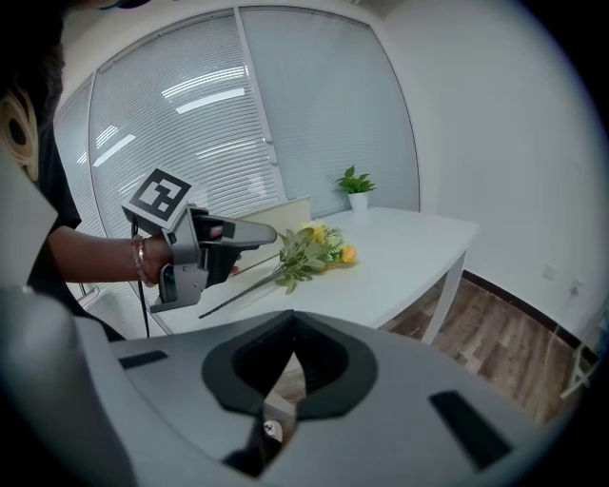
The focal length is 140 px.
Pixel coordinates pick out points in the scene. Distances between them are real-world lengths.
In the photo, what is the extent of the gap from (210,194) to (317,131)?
614 mm

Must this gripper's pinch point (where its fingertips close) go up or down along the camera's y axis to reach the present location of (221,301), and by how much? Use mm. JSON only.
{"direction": "down", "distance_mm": 73}

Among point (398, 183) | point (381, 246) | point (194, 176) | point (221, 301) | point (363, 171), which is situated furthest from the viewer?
point (398, 183)

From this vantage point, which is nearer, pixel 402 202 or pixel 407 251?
pixel 407 251

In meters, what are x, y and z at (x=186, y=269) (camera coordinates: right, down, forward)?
(-0.127, 0.030, 0.134)

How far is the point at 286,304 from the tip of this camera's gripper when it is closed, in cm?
13.4

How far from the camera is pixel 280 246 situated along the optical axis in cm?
41.4

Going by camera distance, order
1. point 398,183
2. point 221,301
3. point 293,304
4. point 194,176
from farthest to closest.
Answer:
point 398,183
point 194,176
point 221,301
point 293,304

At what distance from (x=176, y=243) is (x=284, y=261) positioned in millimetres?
176

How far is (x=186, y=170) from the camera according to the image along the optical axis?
0.522 meters

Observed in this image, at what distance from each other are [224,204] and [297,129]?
1.689ft

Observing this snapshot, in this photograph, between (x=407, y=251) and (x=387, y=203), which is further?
(x=387, y=203)

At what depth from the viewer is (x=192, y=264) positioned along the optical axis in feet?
0.457

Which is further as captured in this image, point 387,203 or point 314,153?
point 387,203

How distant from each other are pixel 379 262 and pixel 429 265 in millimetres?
99

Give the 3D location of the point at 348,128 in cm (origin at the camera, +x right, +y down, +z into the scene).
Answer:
(27.0, -63.8, 66.1)

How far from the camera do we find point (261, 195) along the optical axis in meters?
0.661

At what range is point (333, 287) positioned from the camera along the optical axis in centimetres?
24.2

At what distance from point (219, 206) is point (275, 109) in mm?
549

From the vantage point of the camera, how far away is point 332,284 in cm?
25.0

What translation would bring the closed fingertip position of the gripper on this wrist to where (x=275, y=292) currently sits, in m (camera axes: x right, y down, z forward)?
(-0.041, 0.043, 0.161)

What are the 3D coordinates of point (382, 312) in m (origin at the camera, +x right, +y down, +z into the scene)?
(0.111, 0.095, 0.169)

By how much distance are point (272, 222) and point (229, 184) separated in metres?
0.398

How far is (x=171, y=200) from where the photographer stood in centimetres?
11.7

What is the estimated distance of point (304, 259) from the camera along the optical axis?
25.3 cm

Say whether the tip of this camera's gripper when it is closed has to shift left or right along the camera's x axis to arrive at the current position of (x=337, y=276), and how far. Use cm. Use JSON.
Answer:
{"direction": "right", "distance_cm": 7.8}

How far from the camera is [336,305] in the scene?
20.3cm
